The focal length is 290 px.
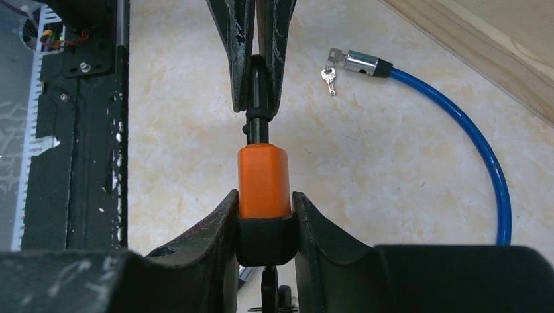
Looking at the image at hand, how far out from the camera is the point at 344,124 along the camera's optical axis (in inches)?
14.56

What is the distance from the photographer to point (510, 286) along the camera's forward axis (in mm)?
32

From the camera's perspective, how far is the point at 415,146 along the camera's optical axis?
357 mm

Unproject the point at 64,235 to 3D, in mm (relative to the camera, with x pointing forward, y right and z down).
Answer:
(337, -252, 93)

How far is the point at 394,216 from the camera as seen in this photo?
33.3 centimetres

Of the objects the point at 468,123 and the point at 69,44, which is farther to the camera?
the point at 69,44

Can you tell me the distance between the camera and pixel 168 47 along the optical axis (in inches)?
16.40

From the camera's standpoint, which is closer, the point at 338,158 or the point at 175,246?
the point at 175,246

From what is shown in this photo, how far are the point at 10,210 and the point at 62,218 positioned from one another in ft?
0.223

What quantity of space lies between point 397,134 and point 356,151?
0.059 meters

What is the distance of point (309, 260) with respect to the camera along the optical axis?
0.077 m

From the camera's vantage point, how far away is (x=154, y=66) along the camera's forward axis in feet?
1.339

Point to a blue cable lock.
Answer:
(461, 123)

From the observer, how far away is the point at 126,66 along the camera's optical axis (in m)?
0.414

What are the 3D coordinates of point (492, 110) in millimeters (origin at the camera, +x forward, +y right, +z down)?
(367, 280, -59)

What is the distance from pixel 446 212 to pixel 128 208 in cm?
38.1

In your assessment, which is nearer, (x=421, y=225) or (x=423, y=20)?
(x=421, y=225)

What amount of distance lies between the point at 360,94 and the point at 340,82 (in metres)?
0.031
